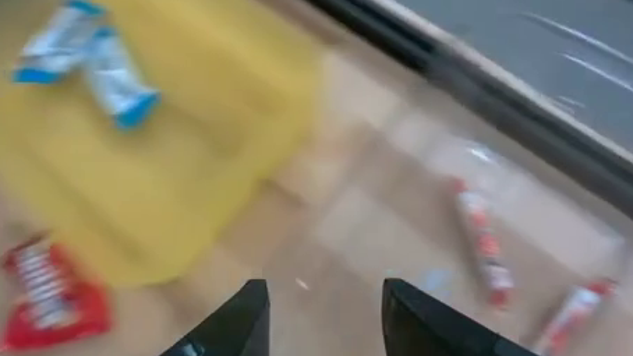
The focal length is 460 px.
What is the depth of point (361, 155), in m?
0.318
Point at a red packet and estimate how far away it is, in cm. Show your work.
Position in the image: (62, 306)
Edges: (49, 241), (55, 343)
Size in pixels = sqrt((55 - 49)**2 + (343 - 241)**2) = 102 px
Physical size ~ 6.9 cm
Depth = focal length * physical size / size in pixels = 460 * 6.9 / 102 = 31.1 cm
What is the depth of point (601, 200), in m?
0.288
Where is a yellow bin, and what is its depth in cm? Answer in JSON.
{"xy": [135, 193], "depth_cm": 32.9}
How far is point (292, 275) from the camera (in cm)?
29.9
